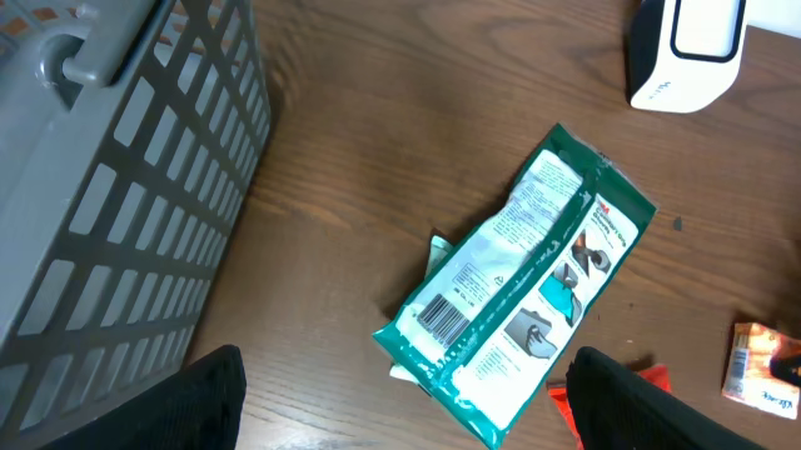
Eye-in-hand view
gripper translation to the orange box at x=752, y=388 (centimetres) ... right by 32.8, down by 23.1, forward by 20.2
